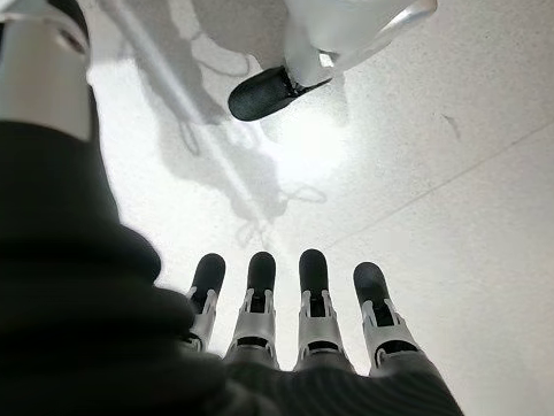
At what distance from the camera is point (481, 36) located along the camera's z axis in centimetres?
67.4

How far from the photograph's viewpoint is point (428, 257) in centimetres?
78.3

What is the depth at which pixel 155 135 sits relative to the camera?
0.617 metres

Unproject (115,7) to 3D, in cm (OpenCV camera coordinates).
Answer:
(-24.8, -30.9, 55.2)

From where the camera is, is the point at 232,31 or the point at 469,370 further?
the point at 469,370

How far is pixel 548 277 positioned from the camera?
0.820 metres

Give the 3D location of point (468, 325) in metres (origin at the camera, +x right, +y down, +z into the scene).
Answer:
(0.418, 0.256, 0.822)

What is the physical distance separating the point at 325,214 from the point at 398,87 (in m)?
0.278

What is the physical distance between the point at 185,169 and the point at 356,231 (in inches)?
14.39

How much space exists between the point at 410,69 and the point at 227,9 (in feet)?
1.153

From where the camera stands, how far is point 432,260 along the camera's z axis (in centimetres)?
78.5

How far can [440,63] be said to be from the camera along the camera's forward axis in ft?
2.228

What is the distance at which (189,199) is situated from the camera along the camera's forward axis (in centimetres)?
65.8

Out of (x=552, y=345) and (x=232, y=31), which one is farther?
(x=552, y=345)

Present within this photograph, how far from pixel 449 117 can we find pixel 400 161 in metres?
0.123

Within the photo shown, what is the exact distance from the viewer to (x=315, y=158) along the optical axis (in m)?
0.700

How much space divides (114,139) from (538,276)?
0.907 m

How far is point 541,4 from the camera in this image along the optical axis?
0.675 meters

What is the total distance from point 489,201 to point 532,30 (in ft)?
1.086

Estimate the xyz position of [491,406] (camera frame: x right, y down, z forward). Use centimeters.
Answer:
(48.3, 44.5, 86.0)
